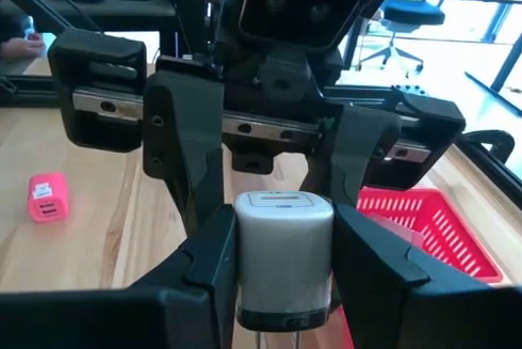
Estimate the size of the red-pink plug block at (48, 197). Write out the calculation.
Physical span: about 5.1 cm
Edges: (48, 173), (48, 221)
Span in the image = 221 - 173 = 48 px
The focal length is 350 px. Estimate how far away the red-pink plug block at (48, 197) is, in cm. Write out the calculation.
Distance from the camera = focal length * physical span / span in the image = 350 * 5.1 / 48 = 37.2 cm
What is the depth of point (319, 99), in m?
0.160
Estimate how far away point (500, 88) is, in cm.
308.1
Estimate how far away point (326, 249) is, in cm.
9.7
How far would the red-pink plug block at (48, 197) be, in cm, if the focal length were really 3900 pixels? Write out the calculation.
Distance from the camera = focal length * physical span / span in the image = 3900 * 5.1 / 48 = 414.4 cm
